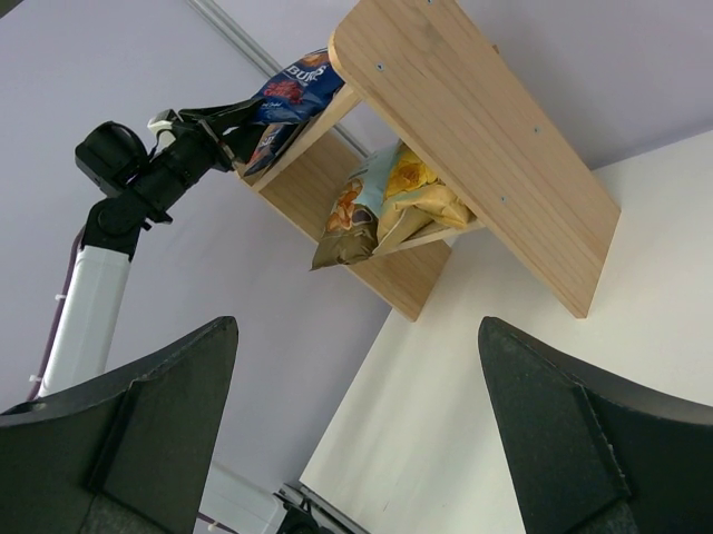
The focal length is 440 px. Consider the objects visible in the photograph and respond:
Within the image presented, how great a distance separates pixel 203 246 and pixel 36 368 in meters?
0.35

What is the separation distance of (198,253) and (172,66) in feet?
1.28

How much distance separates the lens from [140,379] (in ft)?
0.30

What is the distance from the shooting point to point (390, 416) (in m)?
0.78

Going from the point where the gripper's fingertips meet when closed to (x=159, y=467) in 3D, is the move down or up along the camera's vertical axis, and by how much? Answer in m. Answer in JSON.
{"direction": "down", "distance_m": 0.023}

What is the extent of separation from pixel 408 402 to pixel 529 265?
0.34m

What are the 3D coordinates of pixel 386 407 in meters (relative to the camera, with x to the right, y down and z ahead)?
(0.046, 0.252, 0.806)

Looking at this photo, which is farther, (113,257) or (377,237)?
(377,237)

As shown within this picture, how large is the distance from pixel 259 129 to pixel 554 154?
1.338ft

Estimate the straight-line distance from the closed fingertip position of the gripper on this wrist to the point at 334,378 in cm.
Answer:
86.9

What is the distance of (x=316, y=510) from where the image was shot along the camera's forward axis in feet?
2.46

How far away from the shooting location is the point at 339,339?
100.4 centimetres

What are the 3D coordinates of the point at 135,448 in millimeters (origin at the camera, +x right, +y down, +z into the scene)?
(-44, 34, 84)

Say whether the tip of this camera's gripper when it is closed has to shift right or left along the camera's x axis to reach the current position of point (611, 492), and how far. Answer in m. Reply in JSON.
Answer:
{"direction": "right", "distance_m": 0.043}

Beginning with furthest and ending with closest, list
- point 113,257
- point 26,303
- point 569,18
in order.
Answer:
point 26,303
point 569,18
point 113,257

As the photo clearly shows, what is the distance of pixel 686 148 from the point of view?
25.20 inches

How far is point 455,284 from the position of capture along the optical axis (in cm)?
89.3

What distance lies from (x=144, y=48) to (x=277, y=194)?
42.1cm

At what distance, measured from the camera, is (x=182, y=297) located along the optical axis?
0.85 metres

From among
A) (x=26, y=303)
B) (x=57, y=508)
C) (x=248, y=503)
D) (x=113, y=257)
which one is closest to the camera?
(x=57, y=508)

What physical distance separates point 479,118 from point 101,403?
530 millimetres

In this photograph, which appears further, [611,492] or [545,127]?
[545,127]

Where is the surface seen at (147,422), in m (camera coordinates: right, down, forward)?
(-0.044, 0.031, 0.088)

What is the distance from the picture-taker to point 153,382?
91 millimetres

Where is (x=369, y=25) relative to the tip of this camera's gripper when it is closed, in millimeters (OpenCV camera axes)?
(10, -279, 306)

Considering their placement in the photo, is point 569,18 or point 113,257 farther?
point 569,18

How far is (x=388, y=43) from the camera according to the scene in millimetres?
465
